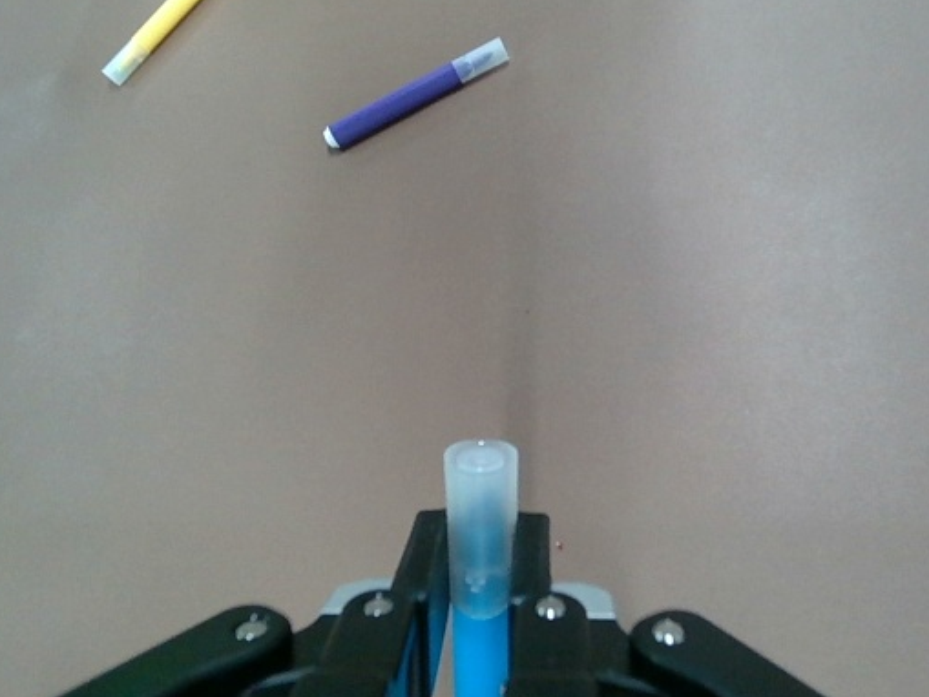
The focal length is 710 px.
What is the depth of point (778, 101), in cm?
40.3
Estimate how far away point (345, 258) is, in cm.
43.3
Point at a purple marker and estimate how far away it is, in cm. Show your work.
Pixel: (442, 81)
Endpoints: (327, 142), (504, 49)
Size in the image = √((504 − 327)² + (142 − 49)²) = 200 px
Actual size ≈ 13.1 cm
Distance = focal length × actual size / size in the image = 710 × 13.1 / 200 = 46.5 cm
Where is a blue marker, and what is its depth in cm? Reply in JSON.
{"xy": [479, 464], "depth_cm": 14.4}
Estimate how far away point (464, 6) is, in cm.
49.4
